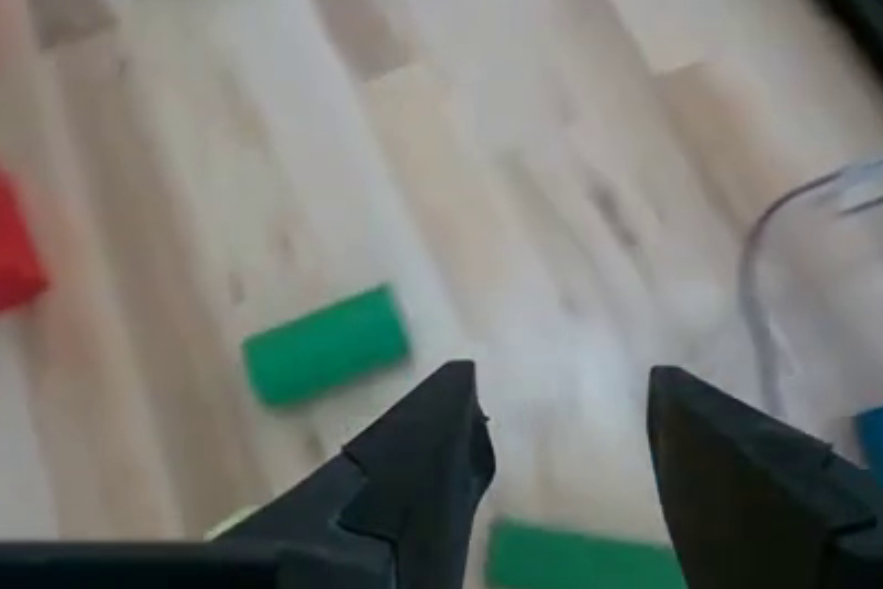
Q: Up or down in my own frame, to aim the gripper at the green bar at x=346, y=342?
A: down
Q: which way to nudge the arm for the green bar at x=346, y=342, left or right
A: left
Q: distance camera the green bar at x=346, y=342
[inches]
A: 10.7
